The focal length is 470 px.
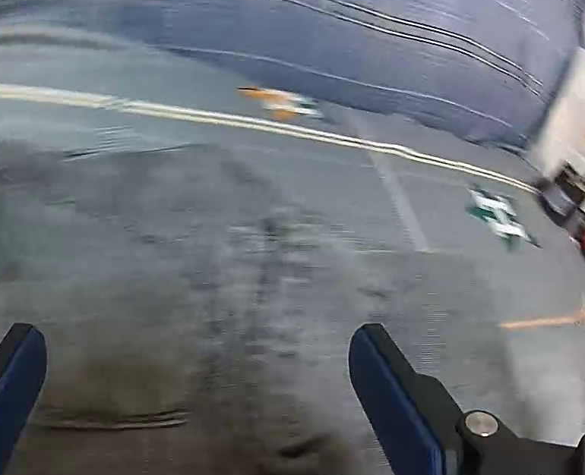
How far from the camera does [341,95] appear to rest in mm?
549

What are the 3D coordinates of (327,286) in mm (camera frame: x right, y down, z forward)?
(23, 31, 300)

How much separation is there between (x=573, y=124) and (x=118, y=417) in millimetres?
741

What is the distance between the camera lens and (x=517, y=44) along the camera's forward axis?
0.579 metres

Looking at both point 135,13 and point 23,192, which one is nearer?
point 23,192

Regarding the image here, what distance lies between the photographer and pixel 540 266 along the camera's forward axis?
0.464m

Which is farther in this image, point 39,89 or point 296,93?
point 296,93

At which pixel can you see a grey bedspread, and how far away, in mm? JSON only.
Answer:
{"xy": [425, 171], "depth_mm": 491}

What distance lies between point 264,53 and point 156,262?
1.055 ft

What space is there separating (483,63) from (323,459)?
0.552 m

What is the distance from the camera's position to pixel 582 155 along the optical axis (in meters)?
0.621

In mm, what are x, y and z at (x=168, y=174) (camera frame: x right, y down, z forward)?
(-77, -40, 284)

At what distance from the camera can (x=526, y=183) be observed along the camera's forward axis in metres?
0.615

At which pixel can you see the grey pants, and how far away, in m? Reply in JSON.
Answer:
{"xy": [120, 292], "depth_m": 0.219}

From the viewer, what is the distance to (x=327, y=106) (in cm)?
51.6

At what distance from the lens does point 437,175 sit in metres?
0.497

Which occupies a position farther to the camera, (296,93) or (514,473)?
(296,93)

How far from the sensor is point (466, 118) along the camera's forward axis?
2.054 ft

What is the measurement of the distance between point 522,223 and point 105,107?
469 mm
